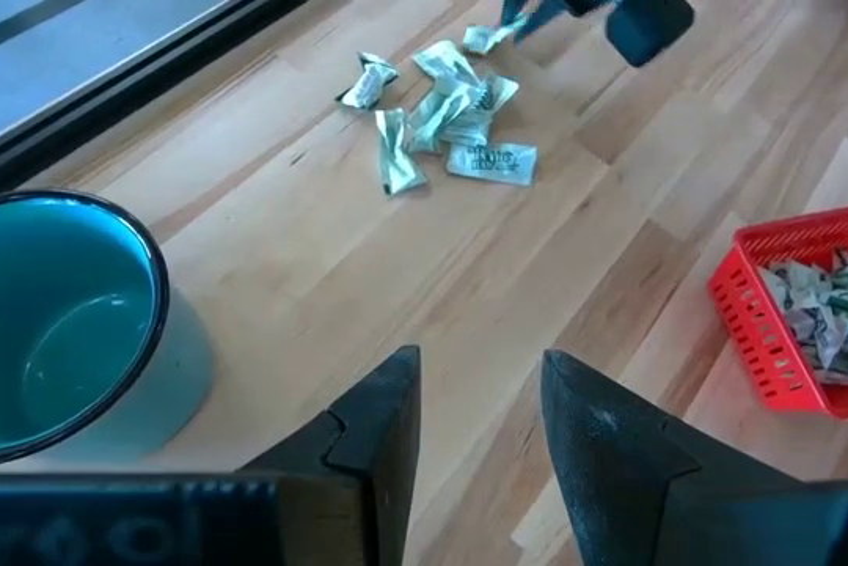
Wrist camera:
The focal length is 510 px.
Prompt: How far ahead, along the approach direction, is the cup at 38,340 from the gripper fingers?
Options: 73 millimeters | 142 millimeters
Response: 142 millimeters

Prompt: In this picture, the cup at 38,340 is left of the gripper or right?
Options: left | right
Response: left

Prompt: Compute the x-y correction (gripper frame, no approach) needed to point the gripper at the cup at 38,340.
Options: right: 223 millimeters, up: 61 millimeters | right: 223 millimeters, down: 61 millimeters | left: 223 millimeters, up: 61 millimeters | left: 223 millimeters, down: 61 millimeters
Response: left: 223 millimeters, down: 61 millimeters

